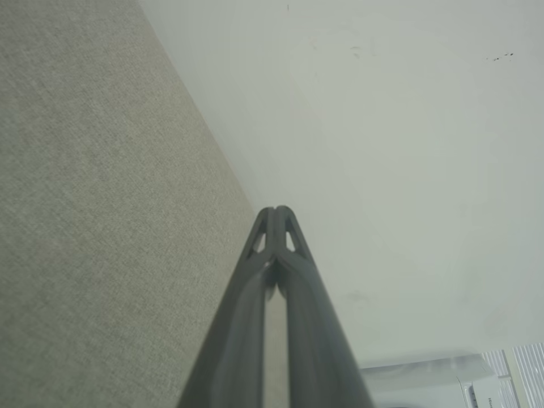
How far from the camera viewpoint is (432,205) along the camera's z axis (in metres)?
0.68

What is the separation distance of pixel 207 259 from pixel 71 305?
139 millimetres

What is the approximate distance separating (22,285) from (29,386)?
46 mm

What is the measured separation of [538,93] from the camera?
0.50 m

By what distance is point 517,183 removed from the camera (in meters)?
0.63

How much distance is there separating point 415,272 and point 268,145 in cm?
60.4

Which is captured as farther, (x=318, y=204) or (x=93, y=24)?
(x=318, y=204)

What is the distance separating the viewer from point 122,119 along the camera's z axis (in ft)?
0.76

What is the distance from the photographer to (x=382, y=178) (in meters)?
0.65

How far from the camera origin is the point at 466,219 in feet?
2.30

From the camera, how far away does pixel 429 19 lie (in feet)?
1.48

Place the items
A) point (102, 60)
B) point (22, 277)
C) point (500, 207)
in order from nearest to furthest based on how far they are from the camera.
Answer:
1. point (22, 277)
2. point (102, 60)
3. point (500, 207)

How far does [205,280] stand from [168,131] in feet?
0.52

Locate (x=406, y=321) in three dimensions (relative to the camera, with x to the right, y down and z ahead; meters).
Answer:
(0.489, 0.425, 0.981)

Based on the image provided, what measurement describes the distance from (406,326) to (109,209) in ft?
3.62

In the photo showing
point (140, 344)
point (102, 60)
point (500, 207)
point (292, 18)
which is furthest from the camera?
point (500, 207)

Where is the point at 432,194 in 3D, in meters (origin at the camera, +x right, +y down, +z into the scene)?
(0.399, -0.025, 0.663)

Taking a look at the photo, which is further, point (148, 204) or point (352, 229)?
point (352, 229)

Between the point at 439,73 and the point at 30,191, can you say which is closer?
the point at 30,191

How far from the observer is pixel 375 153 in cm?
60.8

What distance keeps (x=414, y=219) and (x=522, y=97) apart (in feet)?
1.16

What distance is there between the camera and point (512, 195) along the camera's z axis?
2.123 feet

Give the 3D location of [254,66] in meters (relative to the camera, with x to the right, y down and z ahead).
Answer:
(-0.033, -0.262, 0.521)
